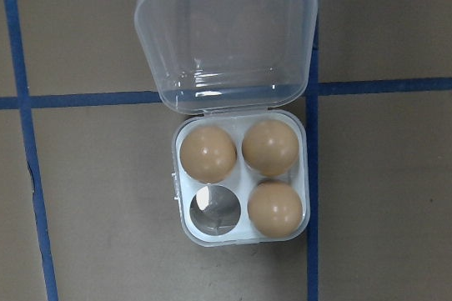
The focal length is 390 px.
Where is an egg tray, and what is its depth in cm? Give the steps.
Pixel: (243, 179)
Edges: (236, 114), (245, 243)
Size in pixels = sqrt((245 - 236)**2 + (243 - 114)**2) = 129 px
Actual size ~ 10.1 cm
Distance = focal length * actual size / size in pixels = 390 * 10.1 / 129 = 30.5 cm
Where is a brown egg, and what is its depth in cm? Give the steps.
Pixel: (208, 154)
Edges: (208, 126), (208, 183)
Size in pixels = 183 - 126 = 57 px
Actual size ~ 4.2 cm
Distance = focal length * actual size / size in pixels = 390 * 4.2 / 57 = 28.7 cm
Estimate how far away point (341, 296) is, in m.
0.351
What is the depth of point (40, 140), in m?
0.325
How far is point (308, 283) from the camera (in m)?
0.349
